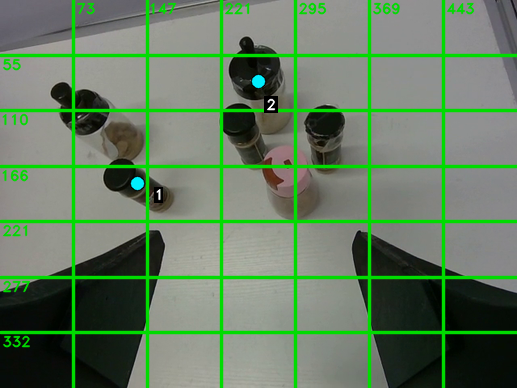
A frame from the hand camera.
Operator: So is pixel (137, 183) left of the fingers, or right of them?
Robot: Left.
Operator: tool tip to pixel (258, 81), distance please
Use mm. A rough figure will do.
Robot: 255 millimetres.
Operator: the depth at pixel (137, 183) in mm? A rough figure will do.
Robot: 372 millimetres.
